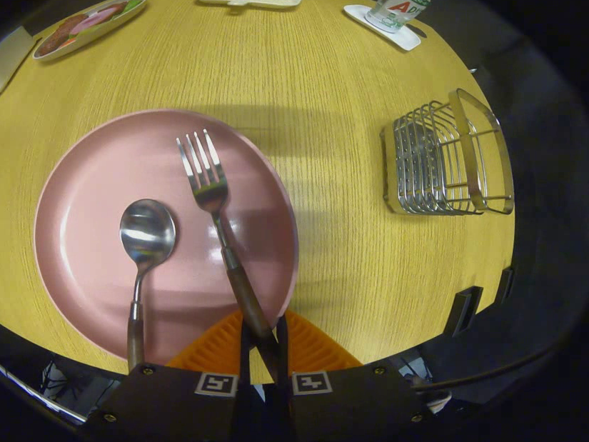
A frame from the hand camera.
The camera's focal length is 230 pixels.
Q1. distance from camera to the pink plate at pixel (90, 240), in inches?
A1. 4.7 in

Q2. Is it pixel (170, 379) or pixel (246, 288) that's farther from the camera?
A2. Pixel (246, 288)

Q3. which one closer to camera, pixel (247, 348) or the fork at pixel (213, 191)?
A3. Pixel (247, 348)

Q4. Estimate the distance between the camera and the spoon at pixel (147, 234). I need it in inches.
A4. 5.2 in

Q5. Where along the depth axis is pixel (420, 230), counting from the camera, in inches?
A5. 8.4 in

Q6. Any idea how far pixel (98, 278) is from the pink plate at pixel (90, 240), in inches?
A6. 1.3 in

